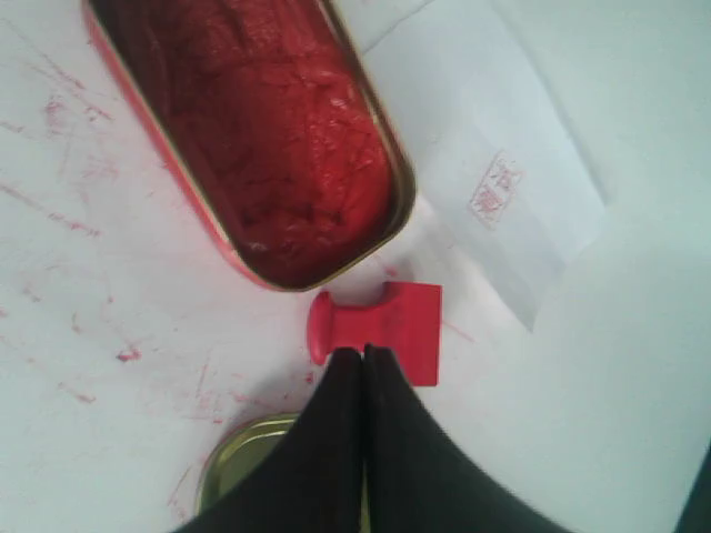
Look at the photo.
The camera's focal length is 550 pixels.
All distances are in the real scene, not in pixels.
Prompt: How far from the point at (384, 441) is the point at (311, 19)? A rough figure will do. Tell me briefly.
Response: It comes to 7 in.

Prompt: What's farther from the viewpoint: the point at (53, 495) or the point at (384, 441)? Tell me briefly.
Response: I think the point at (53, 495).

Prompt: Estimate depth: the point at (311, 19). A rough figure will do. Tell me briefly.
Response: About 8 in from the camera.

